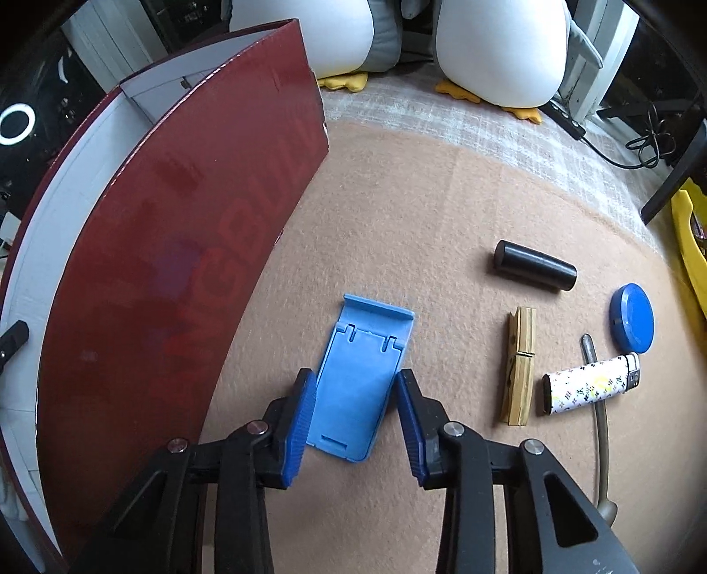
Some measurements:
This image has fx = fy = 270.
Q1. What's the length of the vector from the blue phone stand at (361, 371) to the box at (176, 264)?
A1. 9.3 cm

Q2. What's the length of the vector from the black cylinder at (534, 270) to the wooden clothespin at (518, 367)?
A2. 5.4 cm

Q3. What's the length of the vector from the spot at pixel (210, 377) to the spot at pixel (401, 192)?
A3. 15.3 cm

